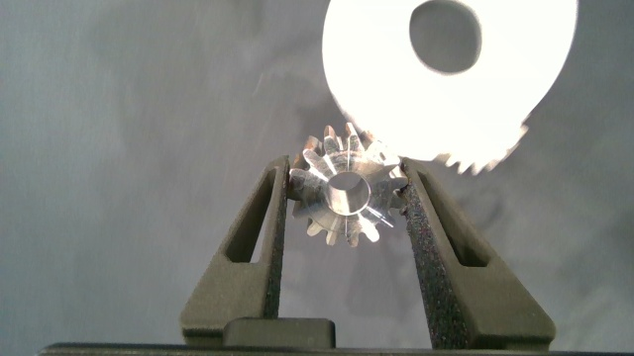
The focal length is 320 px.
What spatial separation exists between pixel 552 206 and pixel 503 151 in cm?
5.4

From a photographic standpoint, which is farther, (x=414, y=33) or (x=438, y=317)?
(x=414, y=33)

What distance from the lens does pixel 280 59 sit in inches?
8.01

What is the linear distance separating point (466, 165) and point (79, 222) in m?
0.275

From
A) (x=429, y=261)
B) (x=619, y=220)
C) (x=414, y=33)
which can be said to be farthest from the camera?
(x=619, y=220)

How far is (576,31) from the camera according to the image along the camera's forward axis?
196 millimetres

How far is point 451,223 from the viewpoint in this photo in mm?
93

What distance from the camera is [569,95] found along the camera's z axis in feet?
0.667

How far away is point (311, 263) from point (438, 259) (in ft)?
0.526

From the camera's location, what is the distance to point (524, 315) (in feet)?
0.214

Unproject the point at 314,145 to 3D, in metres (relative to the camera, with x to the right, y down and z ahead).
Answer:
(-0.001, -0.011, 0.114)

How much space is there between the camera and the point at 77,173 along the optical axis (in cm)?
22.3

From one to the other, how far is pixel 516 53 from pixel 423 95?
61 mm

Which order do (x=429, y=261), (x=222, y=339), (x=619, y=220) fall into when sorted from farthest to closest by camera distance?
(x=619, y=220), (x=429, y=261), (x=222, y=339)

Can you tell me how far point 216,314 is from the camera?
0.065 meters

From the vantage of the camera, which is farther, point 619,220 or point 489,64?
point 619,220

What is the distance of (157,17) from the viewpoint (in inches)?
7.86

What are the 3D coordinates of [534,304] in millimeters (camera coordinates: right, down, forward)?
(46, 27, 68)

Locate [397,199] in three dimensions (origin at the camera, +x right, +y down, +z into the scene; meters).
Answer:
(0.028, 0.008, 0.113)

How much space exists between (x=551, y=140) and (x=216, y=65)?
224 millimetres

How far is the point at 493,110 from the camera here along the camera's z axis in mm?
205

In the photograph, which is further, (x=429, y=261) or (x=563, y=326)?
(x=563, y=326)

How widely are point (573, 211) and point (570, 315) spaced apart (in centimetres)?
8.2
